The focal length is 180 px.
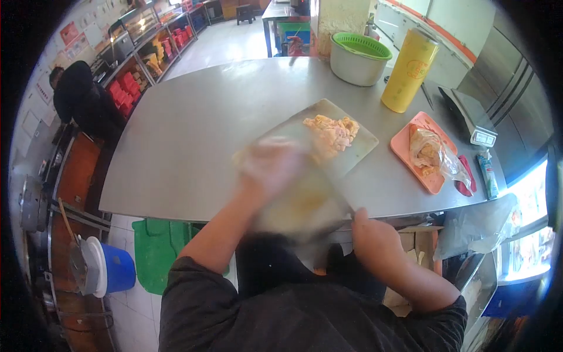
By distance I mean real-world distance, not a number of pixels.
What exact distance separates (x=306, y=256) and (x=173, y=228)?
0.807 metres

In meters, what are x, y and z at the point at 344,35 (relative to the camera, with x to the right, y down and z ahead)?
(0.229, -0.573, 0.482)

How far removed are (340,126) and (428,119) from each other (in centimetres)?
41.0

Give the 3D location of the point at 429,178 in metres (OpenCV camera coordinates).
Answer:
(0.428, -0.019, 0.407)

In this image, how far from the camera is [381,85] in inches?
22.09

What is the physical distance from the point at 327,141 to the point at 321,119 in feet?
0.249

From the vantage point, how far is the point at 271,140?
45.5 centimetres

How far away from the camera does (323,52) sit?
0.608 m

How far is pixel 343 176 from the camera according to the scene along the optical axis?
1.440 feet

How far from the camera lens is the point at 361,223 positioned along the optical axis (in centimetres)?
30.6

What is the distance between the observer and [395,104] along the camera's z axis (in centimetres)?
48.0

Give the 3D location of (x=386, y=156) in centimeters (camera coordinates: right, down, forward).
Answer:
(28.9, -8.3, 45.3)

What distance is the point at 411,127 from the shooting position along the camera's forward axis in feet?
1.521

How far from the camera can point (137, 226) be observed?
64.9 centimetres

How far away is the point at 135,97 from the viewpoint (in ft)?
5.842

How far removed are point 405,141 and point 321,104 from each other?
288 millimetres
